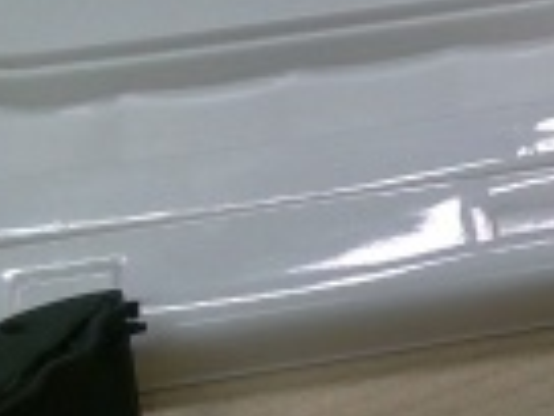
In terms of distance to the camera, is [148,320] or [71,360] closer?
[71,360]

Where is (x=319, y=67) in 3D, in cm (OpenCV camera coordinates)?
(0.6, -1.8, 11.9)

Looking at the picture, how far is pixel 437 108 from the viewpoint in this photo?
113 millimetres

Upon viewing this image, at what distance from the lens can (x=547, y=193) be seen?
99 mm

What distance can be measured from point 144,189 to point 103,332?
0.030 meters

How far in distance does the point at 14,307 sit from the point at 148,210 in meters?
0.018

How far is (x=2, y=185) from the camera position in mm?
115

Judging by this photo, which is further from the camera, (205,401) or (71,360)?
(205,401)

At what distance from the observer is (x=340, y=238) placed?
0.101m

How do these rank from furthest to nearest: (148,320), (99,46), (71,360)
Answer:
(99,46) > (148,320) > (71,360)

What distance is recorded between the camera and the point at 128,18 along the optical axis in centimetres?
12.4

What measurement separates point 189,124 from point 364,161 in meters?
0.025

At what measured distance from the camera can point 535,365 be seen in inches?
3.92

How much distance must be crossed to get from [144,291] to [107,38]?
0.037 meters

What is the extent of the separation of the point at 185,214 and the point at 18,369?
0.035 meters

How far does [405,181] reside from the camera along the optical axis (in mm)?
104

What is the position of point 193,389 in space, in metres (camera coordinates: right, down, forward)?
(-0.009, 0.022, 0.108)

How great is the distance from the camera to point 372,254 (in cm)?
9.9

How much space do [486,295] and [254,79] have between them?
0.143 feet

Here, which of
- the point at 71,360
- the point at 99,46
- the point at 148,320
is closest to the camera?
the point at 71,360

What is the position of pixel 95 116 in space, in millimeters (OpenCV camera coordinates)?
(-22, -11, 123)

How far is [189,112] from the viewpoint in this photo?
0.395ft

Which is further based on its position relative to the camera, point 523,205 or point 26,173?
point 26,173
